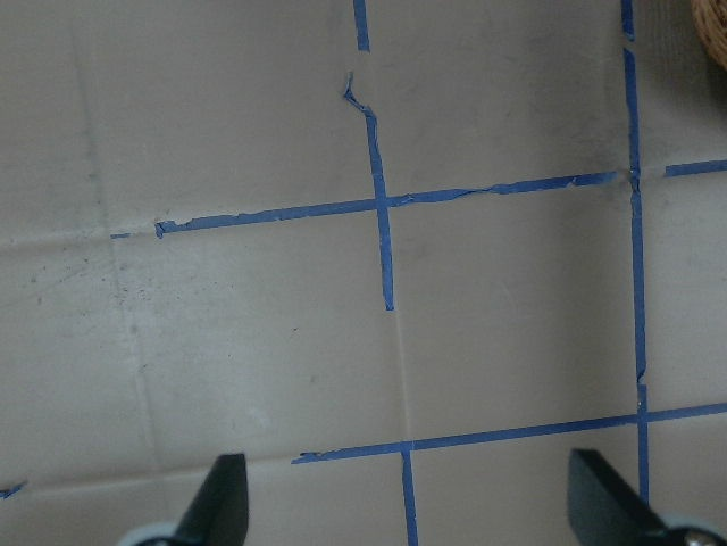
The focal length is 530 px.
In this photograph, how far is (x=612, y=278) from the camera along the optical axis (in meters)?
0.50

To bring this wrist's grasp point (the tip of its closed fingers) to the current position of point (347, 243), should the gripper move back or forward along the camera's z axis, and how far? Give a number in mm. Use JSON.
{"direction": "forward", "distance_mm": 329}

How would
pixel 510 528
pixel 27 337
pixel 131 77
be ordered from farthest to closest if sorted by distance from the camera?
pixel 510 528 > pixel 27 337 > pixel 131 77

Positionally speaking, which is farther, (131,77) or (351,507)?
(351,507)

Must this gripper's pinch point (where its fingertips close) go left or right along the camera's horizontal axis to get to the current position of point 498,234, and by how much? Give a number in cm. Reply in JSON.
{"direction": "right", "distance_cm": 10.8}

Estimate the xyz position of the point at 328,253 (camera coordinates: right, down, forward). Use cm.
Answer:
(-3.9, -1.5, 48.9)

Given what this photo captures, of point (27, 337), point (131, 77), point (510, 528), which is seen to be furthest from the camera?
point (510, 528)

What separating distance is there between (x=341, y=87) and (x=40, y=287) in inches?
13.12

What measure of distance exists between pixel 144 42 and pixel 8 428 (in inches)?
15.21

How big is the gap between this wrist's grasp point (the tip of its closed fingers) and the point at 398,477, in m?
0.39

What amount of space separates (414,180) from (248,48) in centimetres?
18.7

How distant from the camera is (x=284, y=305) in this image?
1.623 ft

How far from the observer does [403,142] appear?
47.7 cm

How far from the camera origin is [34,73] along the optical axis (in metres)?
0.46

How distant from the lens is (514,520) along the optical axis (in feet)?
1.75

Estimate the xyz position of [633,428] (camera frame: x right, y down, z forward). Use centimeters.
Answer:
(26.2, 15.9, 52.3)

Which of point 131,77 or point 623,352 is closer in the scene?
point 131,77

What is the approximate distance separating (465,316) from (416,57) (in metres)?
0.24

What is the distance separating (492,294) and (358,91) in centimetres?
22.4

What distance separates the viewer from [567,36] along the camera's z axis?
46.7 centimetres

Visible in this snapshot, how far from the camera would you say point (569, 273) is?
498 millimetres

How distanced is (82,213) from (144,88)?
0.13 m

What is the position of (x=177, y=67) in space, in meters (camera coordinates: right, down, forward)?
(-0.170, -0.178, 0.462)

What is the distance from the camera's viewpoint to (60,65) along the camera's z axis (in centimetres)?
45.9

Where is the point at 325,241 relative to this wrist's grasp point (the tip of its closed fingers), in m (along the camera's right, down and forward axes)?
(-0.053, -0.086, 0.328)

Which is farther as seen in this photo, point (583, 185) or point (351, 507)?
point (351, 507)

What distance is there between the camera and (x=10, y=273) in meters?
0.48
